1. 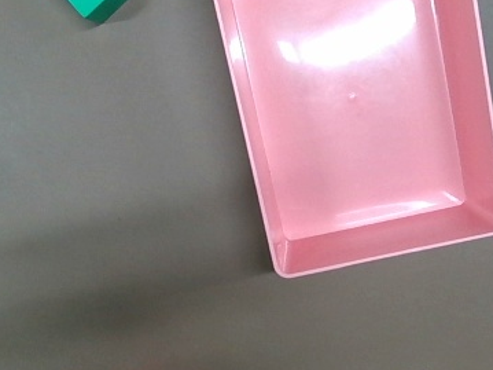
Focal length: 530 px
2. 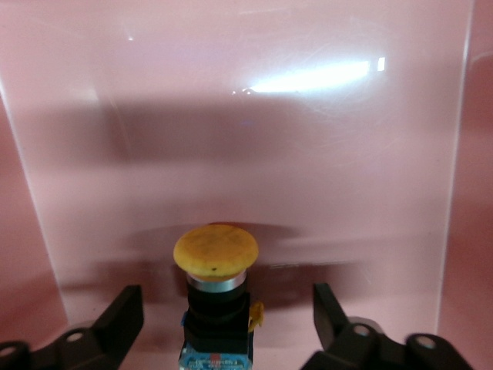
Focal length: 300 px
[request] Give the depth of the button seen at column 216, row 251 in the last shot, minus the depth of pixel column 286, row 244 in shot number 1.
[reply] -47 centimetres
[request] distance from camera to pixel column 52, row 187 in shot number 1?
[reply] 64 centimetres
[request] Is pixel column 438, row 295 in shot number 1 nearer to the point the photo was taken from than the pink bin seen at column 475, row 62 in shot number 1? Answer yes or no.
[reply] no
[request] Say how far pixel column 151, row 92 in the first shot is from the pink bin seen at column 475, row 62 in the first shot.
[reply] 35 centimetres
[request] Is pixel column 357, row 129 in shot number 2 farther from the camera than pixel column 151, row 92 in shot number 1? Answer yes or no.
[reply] no
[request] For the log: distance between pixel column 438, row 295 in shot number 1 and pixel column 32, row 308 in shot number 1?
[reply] 50 centimetres
